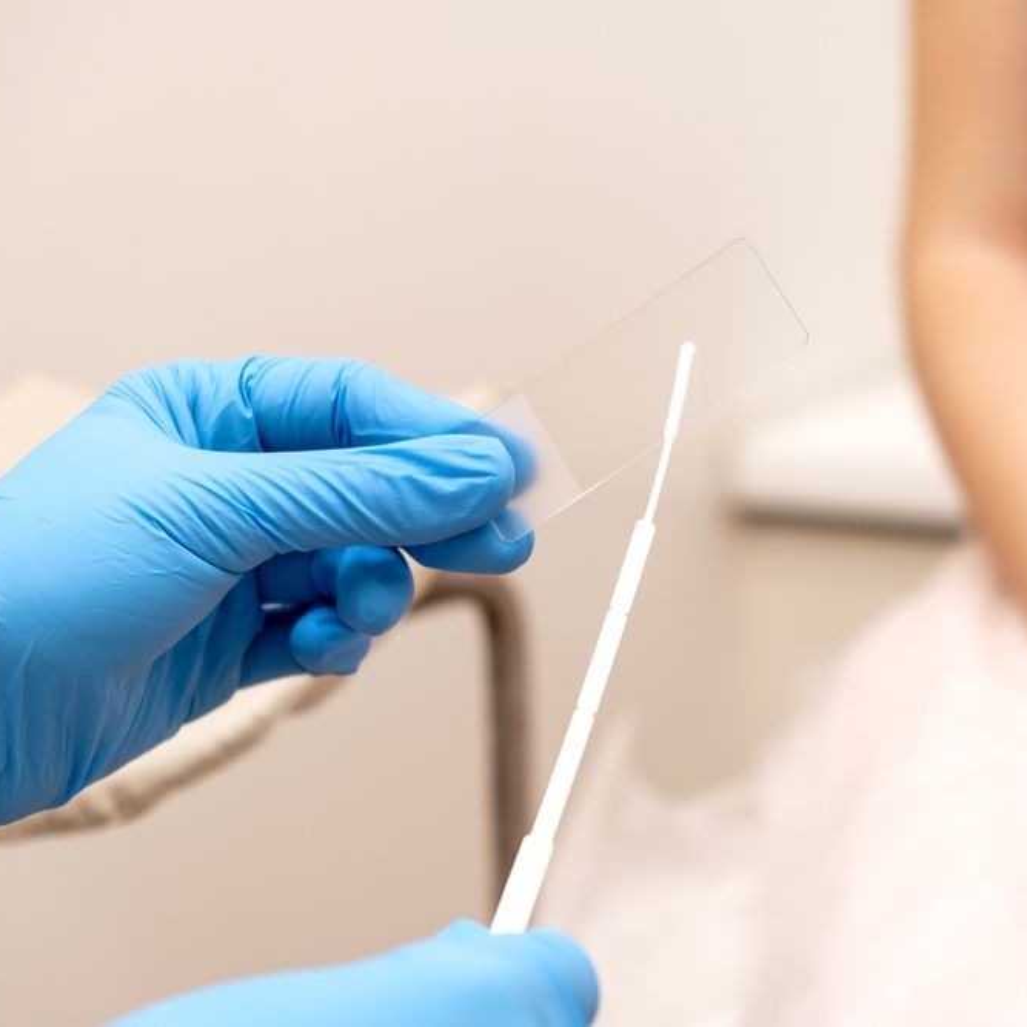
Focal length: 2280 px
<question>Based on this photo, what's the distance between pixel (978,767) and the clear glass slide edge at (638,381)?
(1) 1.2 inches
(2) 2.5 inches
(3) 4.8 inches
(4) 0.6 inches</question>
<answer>(3) 4.8 inches</answer>
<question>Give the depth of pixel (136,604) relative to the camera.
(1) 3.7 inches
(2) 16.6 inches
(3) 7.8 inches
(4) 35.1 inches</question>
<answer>(2) 16.6 inches</answer>
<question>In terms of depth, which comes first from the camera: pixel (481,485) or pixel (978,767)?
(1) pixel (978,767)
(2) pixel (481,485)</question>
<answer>(2) pixel (481,485)</answer>
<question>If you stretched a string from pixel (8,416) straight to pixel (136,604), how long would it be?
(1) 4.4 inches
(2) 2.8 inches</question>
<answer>(1) 4.4 inches</answer>
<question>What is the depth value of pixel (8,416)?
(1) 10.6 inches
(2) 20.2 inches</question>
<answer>(2) 20.2 inches</answer>
